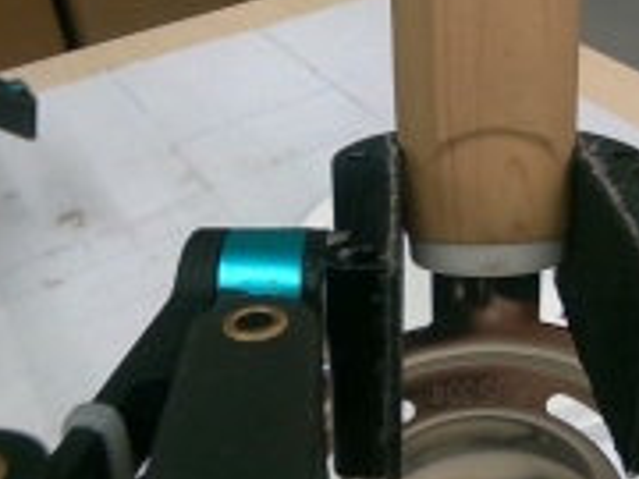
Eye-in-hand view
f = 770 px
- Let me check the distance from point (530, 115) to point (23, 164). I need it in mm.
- 481 millimeters
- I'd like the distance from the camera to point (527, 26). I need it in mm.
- 94 millimeters
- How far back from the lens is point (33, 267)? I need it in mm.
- 443 millimeters
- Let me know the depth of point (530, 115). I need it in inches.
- 3.8 inches
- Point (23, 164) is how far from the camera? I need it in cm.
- 52.4 centimeters
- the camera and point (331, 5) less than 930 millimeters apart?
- yes
